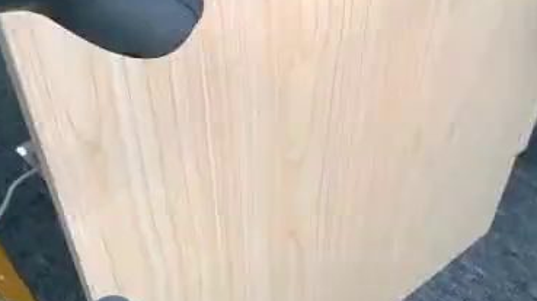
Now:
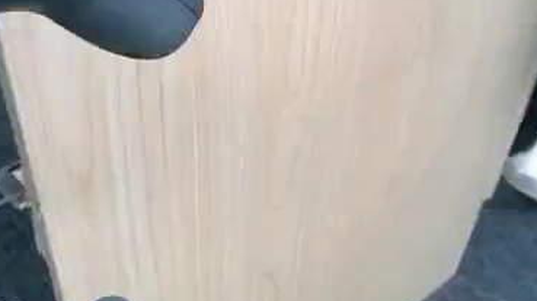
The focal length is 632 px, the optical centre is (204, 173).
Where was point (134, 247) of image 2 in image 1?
[150, 213]
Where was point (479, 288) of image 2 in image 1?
[514, 243]
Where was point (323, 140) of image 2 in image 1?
[342, 96]
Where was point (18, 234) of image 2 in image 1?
[46, 205]
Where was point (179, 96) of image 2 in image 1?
[187, 57]
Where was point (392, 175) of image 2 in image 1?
[417, 130]
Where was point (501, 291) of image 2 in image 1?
out of view
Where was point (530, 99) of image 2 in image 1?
out of view
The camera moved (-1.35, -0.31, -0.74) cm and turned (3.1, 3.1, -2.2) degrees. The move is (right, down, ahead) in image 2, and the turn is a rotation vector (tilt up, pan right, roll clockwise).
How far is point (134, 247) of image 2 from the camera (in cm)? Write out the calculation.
Same point in image 1: (150, 213)
Lens distortion: small
Without the rotation = (150, 213) rotated by (-3.1, -3.1, 2.2) degrees = (113, 245)
Shift in x = 113 - 134 = -21 px
Pixels from centre = 113 - 204 = -91 px
Depth = (focal length × move right - pixels from centre × move ahead) / shift = (632 × (-1.35) - (-91) × (-0.74)) / (-21) = (-853.2 - 67.34) / (-21) = -920.54 / (-21) = 43.8 cm
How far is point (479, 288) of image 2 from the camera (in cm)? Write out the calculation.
Same point in image 1: (514, 243)
Lens distortion: small
Without the rotation = (514, 243) rotated by (-3.1, -3.1, 2.2) degrees = (471, 287)
Shift in x = 471 - 479 = -8 px, too small to triangulate
Depth by eye ≈ 97.8 cm
